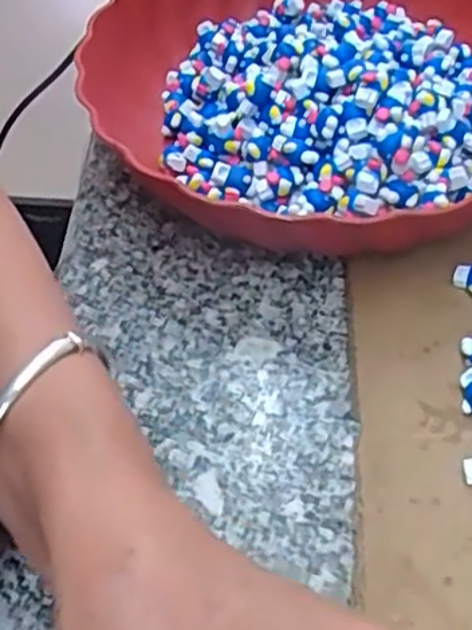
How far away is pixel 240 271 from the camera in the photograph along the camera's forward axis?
358 millimetres

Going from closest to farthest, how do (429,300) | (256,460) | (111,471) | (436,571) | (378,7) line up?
1. (111,471)
2. (436,571)
3. (256,460)
4. (429,300)
5. (378,7)

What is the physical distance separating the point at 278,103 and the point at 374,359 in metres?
0.136

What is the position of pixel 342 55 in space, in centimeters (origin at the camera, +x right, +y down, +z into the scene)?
(5.1, -12.4, 36.6)

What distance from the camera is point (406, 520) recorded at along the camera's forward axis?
0.914 feet

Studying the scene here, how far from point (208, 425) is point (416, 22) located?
0.266 metres

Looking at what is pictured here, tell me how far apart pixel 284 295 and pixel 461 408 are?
0.304 feet

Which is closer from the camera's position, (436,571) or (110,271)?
(436,571)

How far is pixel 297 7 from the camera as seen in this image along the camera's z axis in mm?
438

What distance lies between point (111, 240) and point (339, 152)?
11.6 centimetres

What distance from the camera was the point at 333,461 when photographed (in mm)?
296

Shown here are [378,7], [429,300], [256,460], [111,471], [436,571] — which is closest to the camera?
[111,471]

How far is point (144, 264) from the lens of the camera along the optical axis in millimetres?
361

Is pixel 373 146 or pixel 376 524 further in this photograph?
pixel 373 146

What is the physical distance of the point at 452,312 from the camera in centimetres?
33.1

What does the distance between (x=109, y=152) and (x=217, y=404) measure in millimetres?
166

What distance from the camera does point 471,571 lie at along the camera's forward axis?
266mm

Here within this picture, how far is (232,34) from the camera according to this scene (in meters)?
0.429

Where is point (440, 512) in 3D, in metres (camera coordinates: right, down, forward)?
(0.075, 0.073, 0.281)

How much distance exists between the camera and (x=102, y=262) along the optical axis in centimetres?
36.4

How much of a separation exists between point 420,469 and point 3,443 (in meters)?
0.154

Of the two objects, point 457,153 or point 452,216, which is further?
point 457,153

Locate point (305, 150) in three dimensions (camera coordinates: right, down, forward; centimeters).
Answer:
(3.2, -7.5, 35.0)
